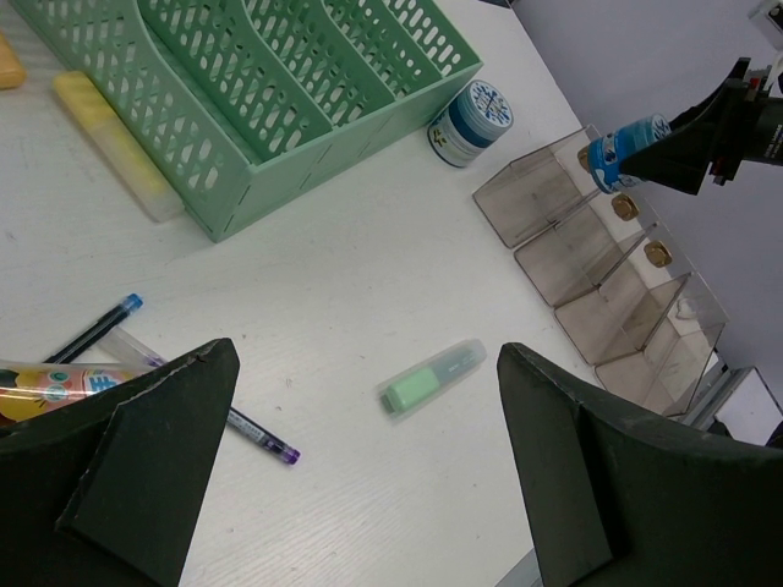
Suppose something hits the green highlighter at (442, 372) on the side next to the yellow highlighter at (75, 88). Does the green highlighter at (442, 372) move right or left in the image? right
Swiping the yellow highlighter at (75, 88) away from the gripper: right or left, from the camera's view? left
